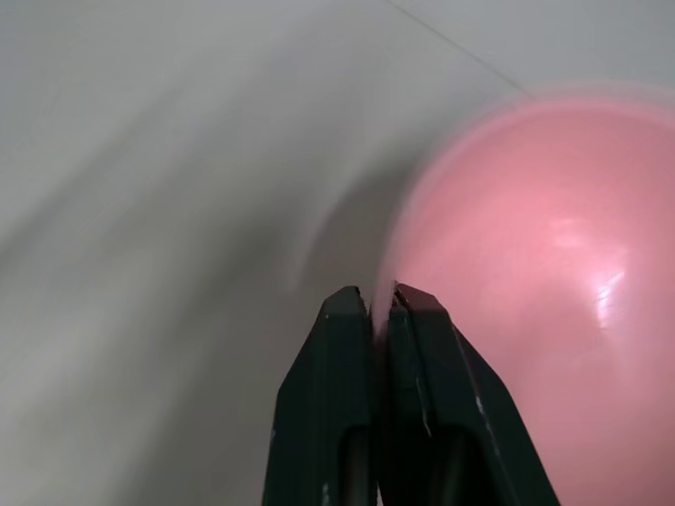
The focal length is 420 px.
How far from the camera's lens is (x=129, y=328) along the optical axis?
11.8 centimetres

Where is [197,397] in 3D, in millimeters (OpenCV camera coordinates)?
(-37, 40, 115)

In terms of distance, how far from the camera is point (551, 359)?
127 millimetres

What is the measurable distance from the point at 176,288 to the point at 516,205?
0.102m

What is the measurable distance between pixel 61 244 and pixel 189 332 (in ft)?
0.149

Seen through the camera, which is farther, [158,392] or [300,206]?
[300,206]

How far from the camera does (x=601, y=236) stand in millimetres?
127

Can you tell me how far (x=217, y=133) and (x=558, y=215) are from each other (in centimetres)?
11.7

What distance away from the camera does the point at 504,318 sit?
124 mm

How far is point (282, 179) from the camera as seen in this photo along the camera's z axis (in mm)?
152

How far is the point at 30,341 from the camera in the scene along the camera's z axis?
110mm

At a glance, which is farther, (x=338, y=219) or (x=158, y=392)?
(x=338, y=219)

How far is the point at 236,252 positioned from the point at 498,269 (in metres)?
0.081

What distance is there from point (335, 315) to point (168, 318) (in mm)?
69

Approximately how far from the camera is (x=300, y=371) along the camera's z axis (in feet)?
0.217

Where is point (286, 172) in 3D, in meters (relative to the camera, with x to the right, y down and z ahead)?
(-0.017, -0.030, 0.154)

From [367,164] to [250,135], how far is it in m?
0.047

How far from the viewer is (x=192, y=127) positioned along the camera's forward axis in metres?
0.149

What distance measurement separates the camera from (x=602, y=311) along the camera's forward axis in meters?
0.131

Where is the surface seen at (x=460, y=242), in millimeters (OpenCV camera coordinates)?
(36, -3, 116)
